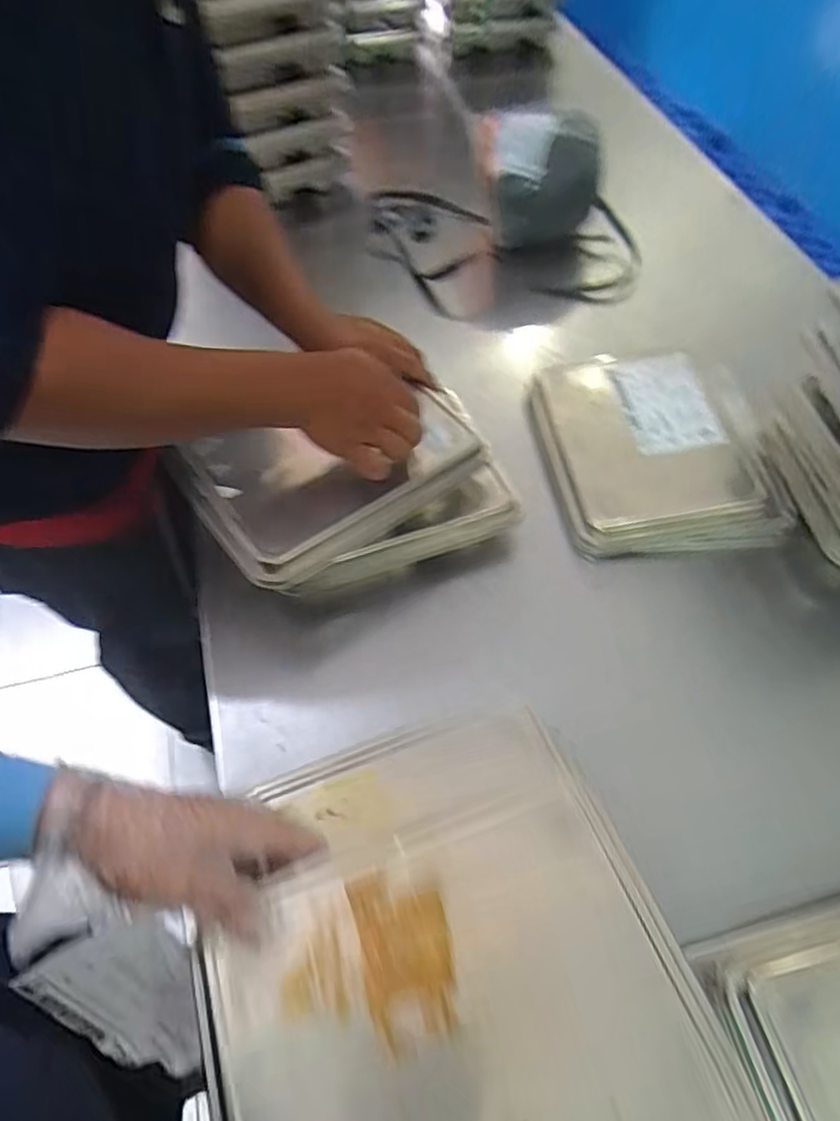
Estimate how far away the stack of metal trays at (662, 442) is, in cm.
78.6
